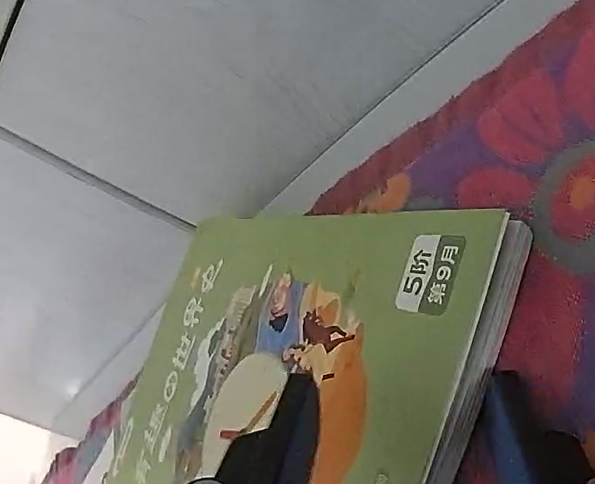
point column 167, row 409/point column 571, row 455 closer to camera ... Point column 571, row 455
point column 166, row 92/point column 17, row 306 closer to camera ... Point column 166, row 92
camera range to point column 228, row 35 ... 8.8 inches
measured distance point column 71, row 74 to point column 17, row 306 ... 9.4 inches
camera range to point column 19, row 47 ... 8.9 inches
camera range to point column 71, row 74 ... 9.5 inches
